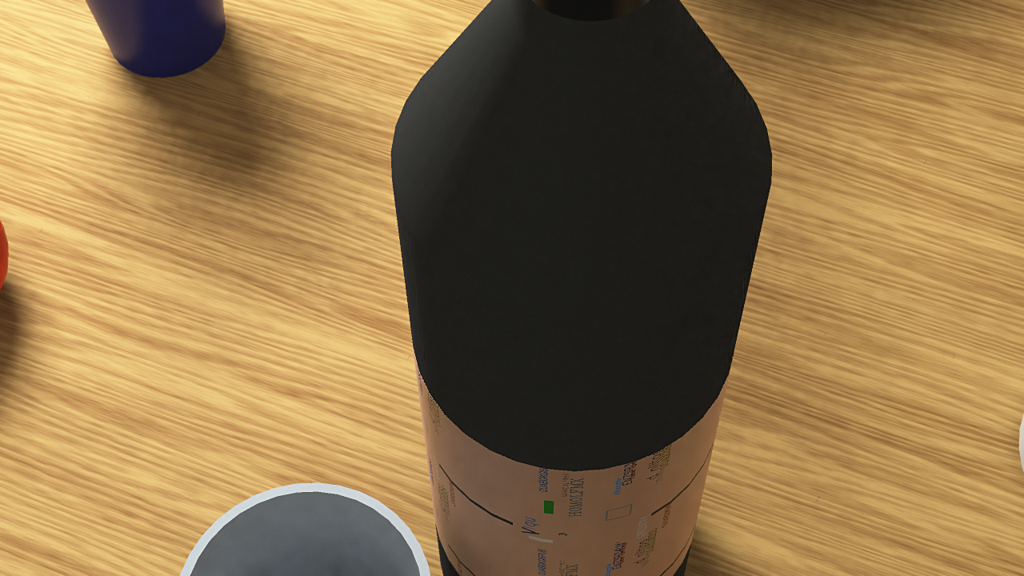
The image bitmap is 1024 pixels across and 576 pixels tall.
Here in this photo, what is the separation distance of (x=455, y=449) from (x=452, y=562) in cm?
9.7

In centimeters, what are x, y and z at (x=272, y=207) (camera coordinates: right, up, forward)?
(-9.7, 3.3, 64.1)

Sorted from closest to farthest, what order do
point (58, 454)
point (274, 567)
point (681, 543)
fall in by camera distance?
1. point (681, 543)
2. point (274, 567)
3. point (58, 454)

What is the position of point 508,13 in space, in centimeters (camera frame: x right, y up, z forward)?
(-0.1, 5.6, 32.0)

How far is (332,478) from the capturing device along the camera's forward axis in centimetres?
57.8

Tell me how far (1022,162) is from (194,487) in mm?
355

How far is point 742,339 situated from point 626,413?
23.1cm

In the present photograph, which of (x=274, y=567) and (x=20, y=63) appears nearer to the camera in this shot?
(x=274, y=567)

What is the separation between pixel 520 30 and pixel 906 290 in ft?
1.12

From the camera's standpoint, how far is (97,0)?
636 mm

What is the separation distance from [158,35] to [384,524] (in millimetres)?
261

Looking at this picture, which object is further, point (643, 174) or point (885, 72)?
point (885, 72)

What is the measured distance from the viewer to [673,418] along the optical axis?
399 mm

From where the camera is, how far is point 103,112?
0.67 metres

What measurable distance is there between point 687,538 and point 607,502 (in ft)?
0.27

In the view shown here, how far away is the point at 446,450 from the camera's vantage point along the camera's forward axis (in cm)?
43.7

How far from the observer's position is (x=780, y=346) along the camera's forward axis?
605 millimetres

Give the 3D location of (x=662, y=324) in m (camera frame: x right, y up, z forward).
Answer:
(0.034, -0.008, 0.352)

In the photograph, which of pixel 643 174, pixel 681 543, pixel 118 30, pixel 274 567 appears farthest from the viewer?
pixel 118 30

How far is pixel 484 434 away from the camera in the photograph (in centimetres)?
40.6

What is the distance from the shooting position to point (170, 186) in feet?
2.12

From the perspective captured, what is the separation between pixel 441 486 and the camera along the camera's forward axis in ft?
1.54
